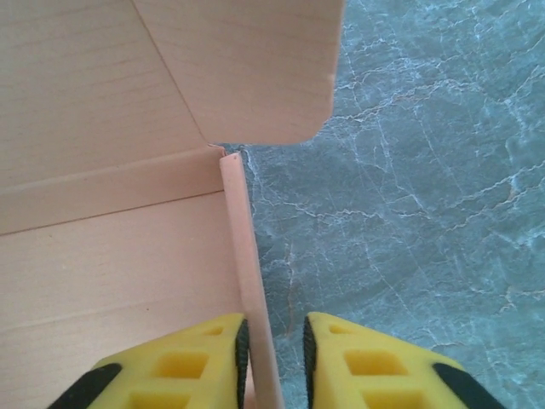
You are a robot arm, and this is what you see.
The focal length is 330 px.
Input: How much farther forward along the approach axis is the box seen at (111, 247) than the fingertips?
Output: In the pointing direction, the distance still to close between the jaws and the box seen at (111, 247) is 58 mm.
Input: sideways offset the box seen at (111, 247) vs gripper
Output: The horizontal offset in the image from the tool tip to the box seen at (111, 247) is 75 mm left.
